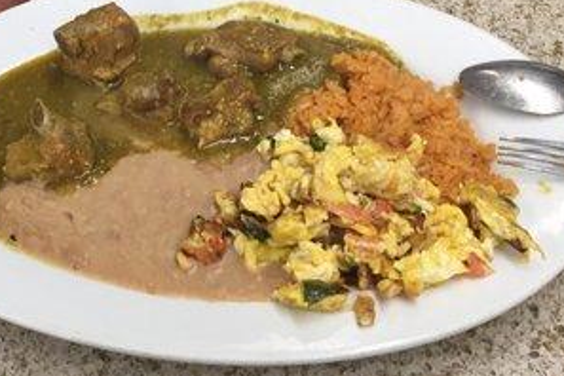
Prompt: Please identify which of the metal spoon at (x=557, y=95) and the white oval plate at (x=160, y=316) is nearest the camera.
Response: the white oval plate

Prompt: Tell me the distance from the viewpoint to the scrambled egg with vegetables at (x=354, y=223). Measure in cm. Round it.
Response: approx. 56 centimeters

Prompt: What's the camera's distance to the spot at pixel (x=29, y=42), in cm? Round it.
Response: approx. 67 centimeters

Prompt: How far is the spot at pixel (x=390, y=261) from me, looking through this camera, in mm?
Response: approx. 553 millimeters

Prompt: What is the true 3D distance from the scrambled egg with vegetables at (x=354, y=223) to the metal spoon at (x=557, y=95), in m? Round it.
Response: approx. 0.14 meters

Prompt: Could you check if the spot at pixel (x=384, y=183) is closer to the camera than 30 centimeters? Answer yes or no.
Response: no

